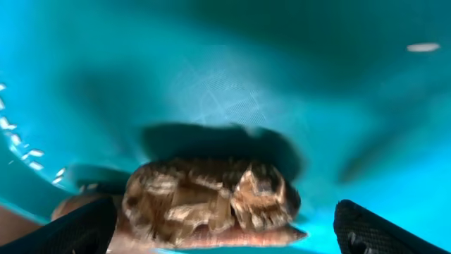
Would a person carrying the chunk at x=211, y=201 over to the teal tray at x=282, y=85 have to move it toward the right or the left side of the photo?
right
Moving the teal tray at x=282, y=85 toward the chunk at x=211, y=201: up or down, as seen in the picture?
down
